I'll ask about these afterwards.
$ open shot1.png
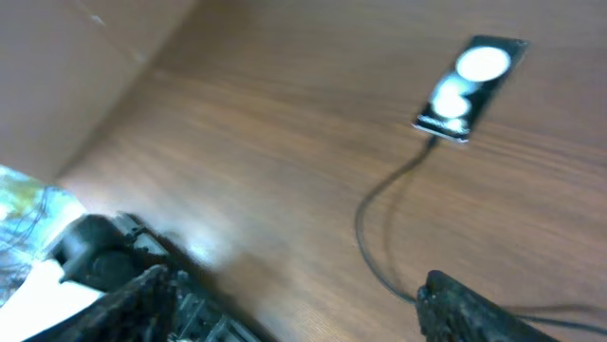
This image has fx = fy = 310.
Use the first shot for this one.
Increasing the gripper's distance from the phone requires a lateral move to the left.
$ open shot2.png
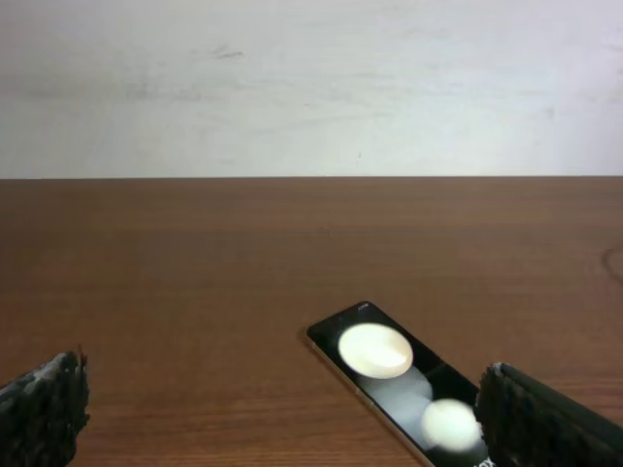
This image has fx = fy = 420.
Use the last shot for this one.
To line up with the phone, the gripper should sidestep right.
